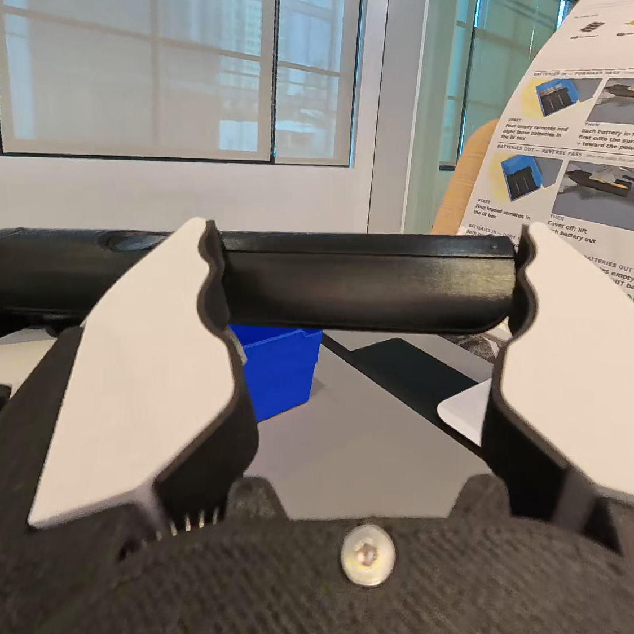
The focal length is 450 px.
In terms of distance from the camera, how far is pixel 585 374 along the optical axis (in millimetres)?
74

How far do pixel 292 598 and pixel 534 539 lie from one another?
0.03 m

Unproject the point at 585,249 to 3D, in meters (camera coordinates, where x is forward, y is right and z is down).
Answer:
(0.382, 0.246, -0.062)

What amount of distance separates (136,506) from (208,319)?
0.121ft

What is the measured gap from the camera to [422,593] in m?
0.05

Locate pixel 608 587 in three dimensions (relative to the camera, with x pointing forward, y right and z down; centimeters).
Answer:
(5.0, 3.1, 2.8)

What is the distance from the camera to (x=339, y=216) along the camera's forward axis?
3.66 m

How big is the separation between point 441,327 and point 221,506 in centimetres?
7.2

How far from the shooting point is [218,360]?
85 mm

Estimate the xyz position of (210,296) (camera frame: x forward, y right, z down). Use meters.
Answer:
(0.101, -0.022, -0.006)

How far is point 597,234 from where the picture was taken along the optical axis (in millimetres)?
374

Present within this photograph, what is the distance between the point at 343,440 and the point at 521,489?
17.27 inches

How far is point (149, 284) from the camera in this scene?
0.339 ft

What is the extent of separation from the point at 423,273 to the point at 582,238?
346mm

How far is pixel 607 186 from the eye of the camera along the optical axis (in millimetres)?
370

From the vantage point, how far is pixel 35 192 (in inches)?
99.13

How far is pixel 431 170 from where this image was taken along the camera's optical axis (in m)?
3.64
